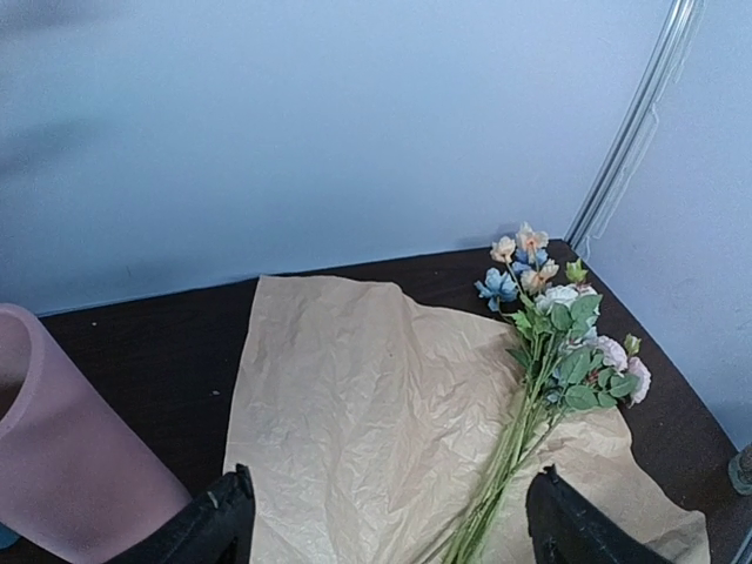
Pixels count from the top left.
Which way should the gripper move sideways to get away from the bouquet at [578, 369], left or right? left
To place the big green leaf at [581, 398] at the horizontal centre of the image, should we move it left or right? left
